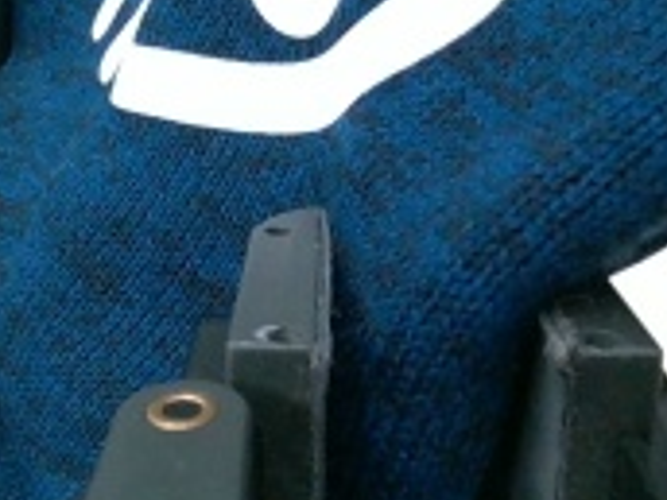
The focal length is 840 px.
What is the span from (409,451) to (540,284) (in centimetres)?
2.1

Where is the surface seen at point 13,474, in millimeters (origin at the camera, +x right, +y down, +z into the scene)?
(-54, 38, 142)

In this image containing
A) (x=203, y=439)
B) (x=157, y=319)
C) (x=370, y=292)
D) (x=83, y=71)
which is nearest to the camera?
(x=203, y=439)

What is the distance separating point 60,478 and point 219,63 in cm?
6.9

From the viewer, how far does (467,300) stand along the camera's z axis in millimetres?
82

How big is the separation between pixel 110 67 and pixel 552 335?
108 mm

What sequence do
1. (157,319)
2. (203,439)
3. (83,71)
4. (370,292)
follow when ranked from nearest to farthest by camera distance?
1. (203,439)
2. (370,292)
3. (157,319)
4. (83,71)

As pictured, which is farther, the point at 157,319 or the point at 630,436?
the point at 157,319

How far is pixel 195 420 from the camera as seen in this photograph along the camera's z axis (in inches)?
2.65

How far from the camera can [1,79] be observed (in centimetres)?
17.9

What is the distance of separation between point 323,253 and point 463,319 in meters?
0.017

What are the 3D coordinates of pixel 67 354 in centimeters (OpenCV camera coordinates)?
(-4.2, 1.6, 13.2)

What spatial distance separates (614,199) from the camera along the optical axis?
0.261 ft

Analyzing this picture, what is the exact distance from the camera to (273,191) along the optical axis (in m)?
0.107

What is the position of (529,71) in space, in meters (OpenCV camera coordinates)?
(0.020, -0.018, 0.085)

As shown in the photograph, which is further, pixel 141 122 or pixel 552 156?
pixel 141 122

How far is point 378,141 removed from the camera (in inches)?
3.72

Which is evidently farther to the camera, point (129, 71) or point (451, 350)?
point (129, 71)

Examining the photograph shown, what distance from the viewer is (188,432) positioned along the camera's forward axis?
6.6 cm

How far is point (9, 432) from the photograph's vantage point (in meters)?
0.148

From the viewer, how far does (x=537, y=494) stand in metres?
0.083

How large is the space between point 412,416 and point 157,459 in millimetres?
31

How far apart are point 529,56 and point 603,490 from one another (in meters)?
0.043
